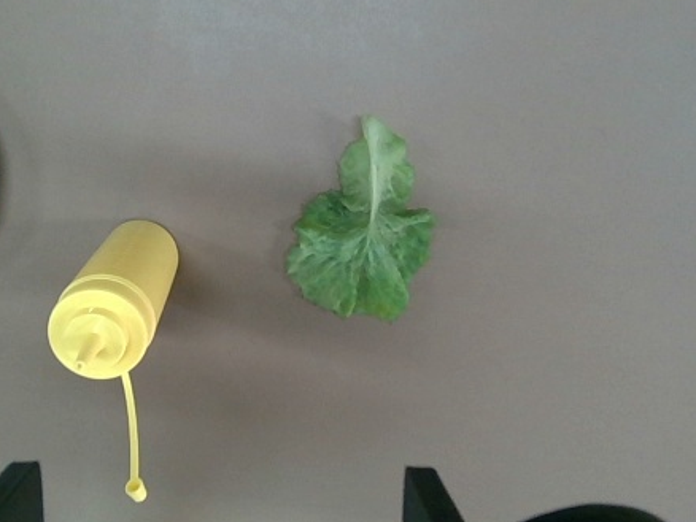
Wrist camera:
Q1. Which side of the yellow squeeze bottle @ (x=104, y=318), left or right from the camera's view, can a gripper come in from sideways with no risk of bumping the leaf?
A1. Left

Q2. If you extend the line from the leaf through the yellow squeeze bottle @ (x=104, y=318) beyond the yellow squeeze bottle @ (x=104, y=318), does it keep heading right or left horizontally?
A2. Left

